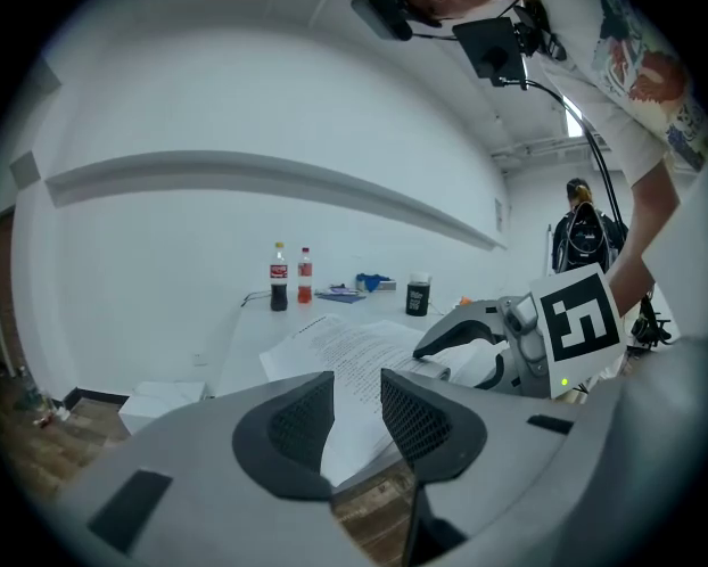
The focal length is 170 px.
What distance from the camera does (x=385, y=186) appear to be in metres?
1.104

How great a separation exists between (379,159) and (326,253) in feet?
2.515

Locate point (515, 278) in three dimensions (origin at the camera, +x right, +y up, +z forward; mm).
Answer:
(3057, 109, 2557)

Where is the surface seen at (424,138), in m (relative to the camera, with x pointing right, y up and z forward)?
(0.639, 1.349, 1.255)

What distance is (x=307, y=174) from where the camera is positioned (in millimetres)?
950

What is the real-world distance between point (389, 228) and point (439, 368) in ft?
4.232

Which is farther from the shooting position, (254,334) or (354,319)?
(354,319)

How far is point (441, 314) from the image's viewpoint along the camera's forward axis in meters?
0.614

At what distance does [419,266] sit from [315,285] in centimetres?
98.4

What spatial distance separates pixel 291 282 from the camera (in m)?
1.020

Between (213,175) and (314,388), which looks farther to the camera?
(213,175)

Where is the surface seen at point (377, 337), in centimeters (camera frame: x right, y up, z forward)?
(3.7, -8.7, 26.8)

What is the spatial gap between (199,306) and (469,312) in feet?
3.800

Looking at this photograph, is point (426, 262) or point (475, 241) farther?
point (475, 241)

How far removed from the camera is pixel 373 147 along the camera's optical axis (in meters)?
1.029

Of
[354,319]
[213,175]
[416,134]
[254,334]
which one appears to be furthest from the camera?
[416,134]

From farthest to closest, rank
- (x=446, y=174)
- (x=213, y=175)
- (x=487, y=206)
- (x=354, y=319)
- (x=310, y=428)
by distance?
1. (x=487, y=206)
2. (x=446, y=174)
3. (x=213, y=175)
4. (x=354, y=319)
5. (x=310, y=428)

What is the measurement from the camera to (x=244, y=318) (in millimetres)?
489

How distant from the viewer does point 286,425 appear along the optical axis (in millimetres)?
61

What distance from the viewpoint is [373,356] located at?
0.741 feet

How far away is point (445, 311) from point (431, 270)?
109.7cm

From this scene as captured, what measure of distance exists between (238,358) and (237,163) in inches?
40.94

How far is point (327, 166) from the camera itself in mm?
899
